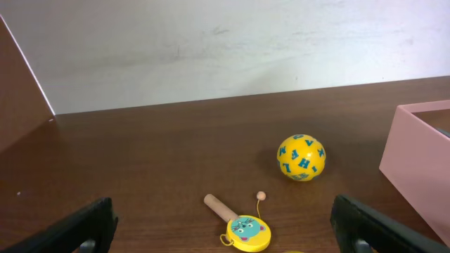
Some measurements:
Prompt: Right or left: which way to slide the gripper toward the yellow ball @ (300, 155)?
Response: Right.

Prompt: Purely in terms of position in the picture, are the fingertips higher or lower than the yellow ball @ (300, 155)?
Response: Lower.

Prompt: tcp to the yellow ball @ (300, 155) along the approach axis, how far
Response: Around 18.1 cm.

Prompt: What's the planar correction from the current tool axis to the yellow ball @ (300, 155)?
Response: Right: 9.8 cm; down: 9.3 cm.

